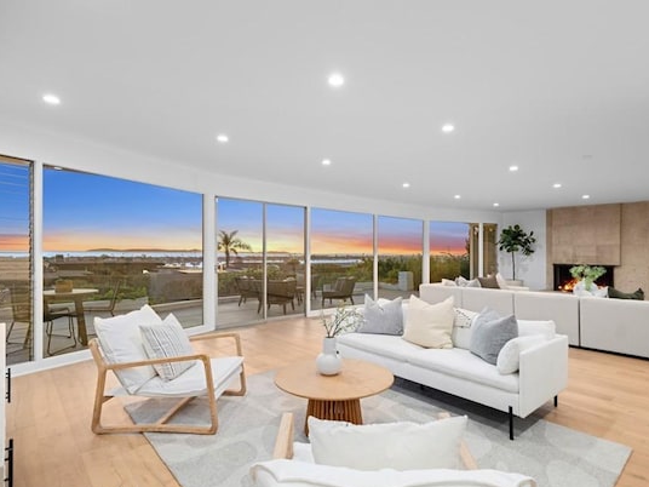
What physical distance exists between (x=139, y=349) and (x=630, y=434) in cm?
375

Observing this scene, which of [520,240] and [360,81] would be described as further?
[520,240]

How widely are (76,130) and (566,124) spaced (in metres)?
5.12

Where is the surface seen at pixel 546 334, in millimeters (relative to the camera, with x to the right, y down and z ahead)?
(1834, 754, 2914)

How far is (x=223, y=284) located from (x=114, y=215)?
196 centimetres

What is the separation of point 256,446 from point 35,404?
2191 mm

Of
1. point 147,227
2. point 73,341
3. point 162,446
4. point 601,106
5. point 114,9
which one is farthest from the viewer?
point 147,227

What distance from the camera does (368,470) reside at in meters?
1.00

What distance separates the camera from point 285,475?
2.80ft

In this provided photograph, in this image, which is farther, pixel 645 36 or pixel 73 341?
pixel 73 341

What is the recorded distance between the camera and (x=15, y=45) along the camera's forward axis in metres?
2.48

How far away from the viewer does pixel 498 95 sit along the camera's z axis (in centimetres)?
299

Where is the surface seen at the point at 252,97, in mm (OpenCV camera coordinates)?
(-601, -1232, 3169)

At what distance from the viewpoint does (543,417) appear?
2849 millimetres

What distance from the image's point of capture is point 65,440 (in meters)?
2.70

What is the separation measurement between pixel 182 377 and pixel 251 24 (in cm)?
258

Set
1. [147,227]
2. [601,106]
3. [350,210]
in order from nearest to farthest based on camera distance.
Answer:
1. [601,106]
2. [147,227]
3. [350,210]

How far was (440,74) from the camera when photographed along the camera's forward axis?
2677mm

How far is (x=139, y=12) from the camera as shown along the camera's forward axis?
210cm

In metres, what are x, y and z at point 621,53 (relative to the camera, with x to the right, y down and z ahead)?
(1.96, -1.24, 2.32)

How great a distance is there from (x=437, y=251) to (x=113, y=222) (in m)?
7.76

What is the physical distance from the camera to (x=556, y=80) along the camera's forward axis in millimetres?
2722

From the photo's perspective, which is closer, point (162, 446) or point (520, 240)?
point (162, 446)
